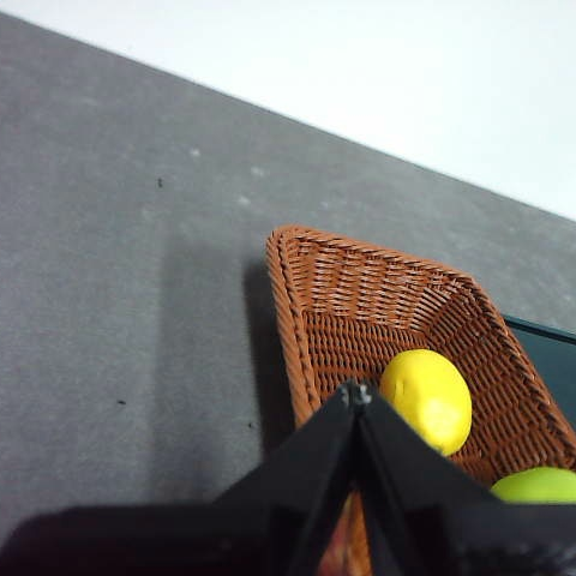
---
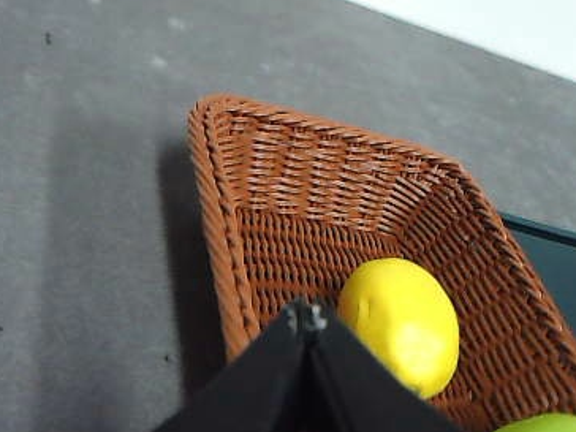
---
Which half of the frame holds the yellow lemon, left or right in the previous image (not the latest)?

Right.

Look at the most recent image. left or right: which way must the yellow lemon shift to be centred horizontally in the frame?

Left.

